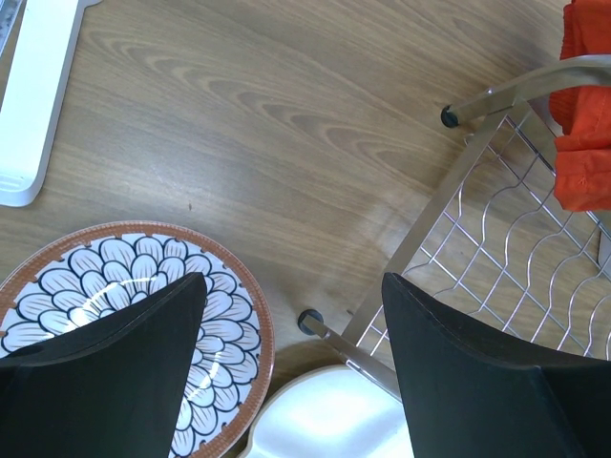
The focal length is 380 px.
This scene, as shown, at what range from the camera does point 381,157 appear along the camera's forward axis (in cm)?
37.5

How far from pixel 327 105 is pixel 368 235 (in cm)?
13.2

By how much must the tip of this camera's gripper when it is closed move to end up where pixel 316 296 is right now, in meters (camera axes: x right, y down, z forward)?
(0.014, 0.041, 0.208)

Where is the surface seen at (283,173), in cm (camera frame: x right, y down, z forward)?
(-2.3, -5.5, 34.3)

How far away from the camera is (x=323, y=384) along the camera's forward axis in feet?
1.079

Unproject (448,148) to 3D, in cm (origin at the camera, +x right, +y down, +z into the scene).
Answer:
(15.1, -9.2, 40.0)

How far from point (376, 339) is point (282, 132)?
22.4cm

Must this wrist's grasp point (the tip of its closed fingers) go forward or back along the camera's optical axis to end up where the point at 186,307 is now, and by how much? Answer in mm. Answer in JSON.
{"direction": "back", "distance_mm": 21}

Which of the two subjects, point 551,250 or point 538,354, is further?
point 551,250

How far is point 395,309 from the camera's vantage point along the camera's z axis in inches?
5.08

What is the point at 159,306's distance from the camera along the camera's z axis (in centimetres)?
10.6

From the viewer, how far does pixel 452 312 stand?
3.91 inches

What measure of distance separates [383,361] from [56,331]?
0.292 metres

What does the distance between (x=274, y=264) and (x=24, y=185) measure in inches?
7.81

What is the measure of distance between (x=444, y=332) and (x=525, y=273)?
423mm

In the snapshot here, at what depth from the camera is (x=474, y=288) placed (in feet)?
1.372

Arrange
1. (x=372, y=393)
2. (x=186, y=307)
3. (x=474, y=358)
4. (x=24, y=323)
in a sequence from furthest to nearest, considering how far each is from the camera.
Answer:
1. (x=372, y=393)
2. (x=24, y=323)
3. (x=186, y=307)
4. (x=474, y=358)

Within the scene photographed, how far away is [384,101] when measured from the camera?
0.374 metres

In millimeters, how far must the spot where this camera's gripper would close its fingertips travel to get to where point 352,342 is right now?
164

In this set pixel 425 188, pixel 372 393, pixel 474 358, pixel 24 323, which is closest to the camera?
pixel 474 358

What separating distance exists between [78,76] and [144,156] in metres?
0.076

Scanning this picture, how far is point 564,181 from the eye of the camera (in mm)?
298

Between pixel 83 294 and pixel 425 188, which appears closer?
pixel 83 294

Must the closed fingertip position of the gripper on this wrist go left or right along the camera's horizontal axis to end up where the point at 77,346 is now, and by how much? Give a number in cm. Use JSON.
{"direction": "left", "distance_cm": 4.1}

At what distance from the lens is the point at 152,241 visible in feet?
0.940

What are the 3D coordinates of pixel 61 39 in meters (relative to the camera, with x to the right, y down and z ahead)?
(-0.180, -0.142, 0.270)

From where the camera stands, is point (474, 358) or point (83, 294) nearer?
point (474, 358)
